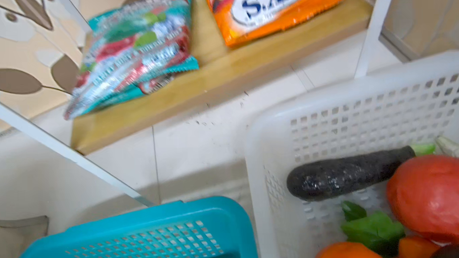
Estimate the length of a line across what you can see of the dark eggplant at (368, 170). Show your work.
True span ≈ 3.2 cm
Edges: (365, 154), (372, 185)
Span in pixels = √((372 - 365)² + (185 - 154)²) = 32 px
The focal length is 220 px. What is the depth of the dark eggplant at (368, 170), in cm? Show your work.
Depth = focal length · true span / span in pixels = 220 · 3.2 / 32 = 22.0 cm
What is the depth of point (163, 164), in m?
0.378
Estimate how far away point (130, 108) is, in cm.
21.1
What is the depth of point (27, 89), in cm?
55.3
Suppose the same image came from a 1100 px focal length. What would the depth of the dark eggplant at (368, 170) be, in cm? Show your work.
Depth = focal length · true span / span in pixels = 1100 · 3.2 / 32 = 110.0 cm
